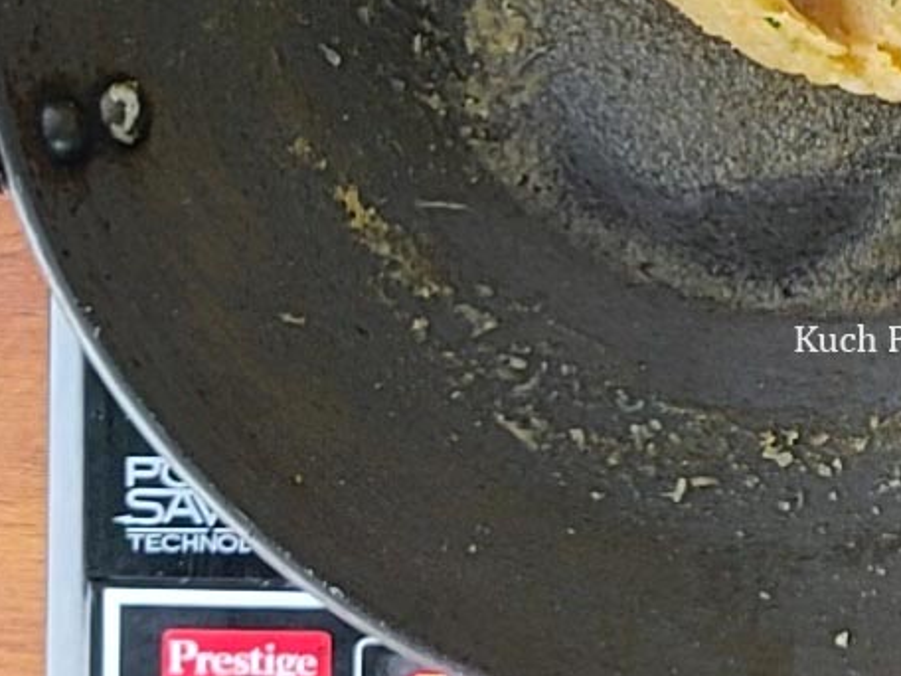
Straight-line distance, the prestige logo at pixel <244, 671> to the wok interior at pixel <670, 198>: 11.7 cm.
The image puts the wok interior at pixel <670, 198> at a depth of 65.5 cm.
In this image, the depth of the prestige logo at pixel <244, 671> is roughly 61.0 cm.
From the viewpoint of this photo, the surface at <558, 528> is 61.5 cm away.
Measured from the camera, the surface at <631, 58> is 66.2 cm away.
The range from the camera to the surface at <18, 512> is 63.8 cm.
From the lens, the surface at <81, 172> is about 58.5 cm away.
